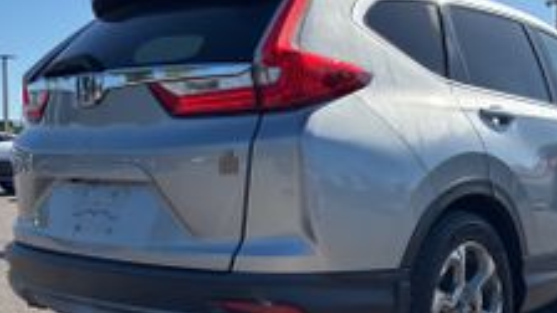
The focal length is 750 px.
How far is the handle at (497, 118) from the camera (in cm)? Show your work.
Edges: (478, 110), (513, 122)
Real size ≈ 13.3 cm
Apparent size = √((513 - 478)² + (122 - 110)²) = 37 px
Depth = focal length × real size / apparent size = 750 × 13.3 / 37 = 269.6 cm
